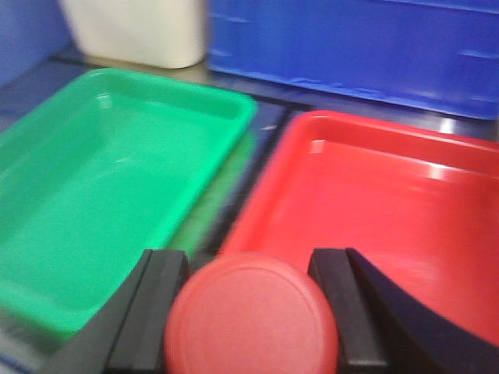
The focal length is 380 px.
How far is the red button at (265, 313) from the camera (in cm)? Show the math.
Actual span: about 3.5 cm
Edge pixels: (171, 313), (331, 313)
Span in pixels = 331 - 171 = 160 px
Depth = focal length * actual span / span in pixels = 380 * 3.5 / 160 = 8.3 cm
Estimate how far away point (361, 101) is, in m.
0.532
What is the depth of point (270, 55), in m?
0.549
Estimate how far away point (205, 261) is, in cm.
35.6
